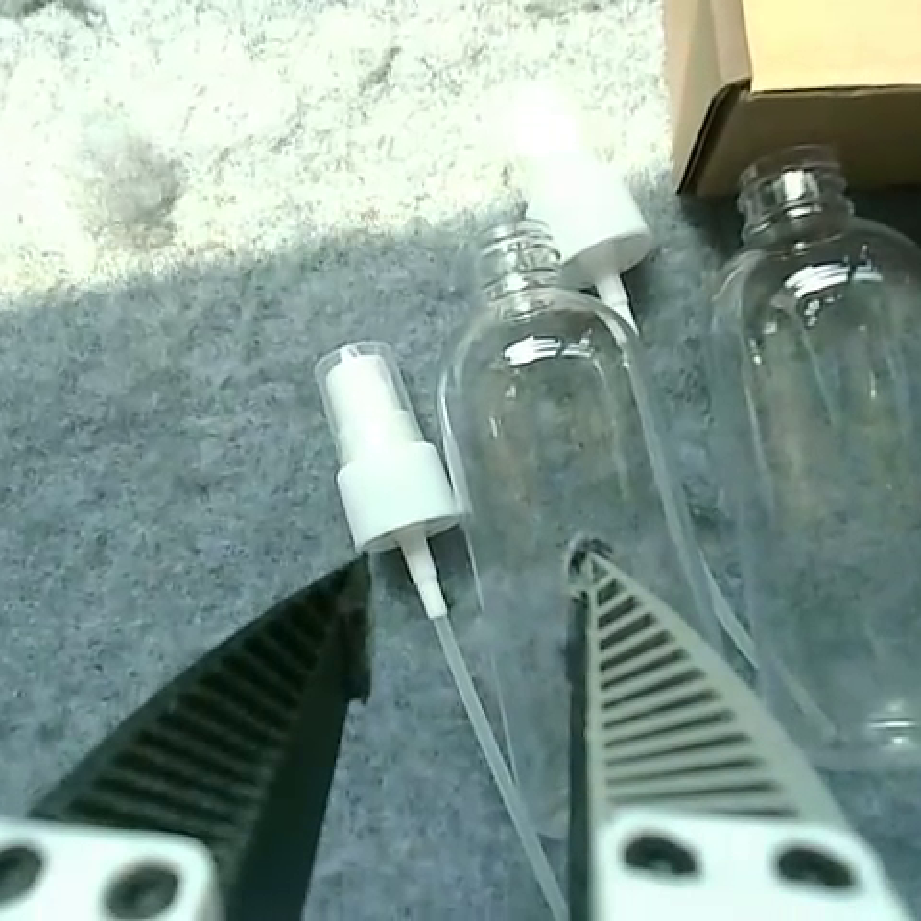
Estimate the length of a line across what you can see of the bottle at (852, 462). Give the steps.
True size ~ 11.9 cm
Endpoints: (787, 152), (915, 763)
Size in pixels = sqrt((915 - 787)**2 + (763 - 152)**2) = 624 px
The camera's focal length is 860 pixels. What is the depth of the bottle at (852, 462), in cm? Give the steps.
Depth = focal length * true size / size in pixels = 860 * 11.9 / 624 = 16.4 cm
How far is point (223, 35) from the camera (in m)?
0.213
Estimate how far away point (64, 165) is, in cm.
21.2
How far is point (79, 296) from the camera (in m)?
0.206
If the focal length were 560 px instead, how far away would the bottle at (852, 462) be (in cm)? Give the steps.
Depth = focal length * true size / size in pixels = 560 * 11.9 / 624 = 10.7 cm
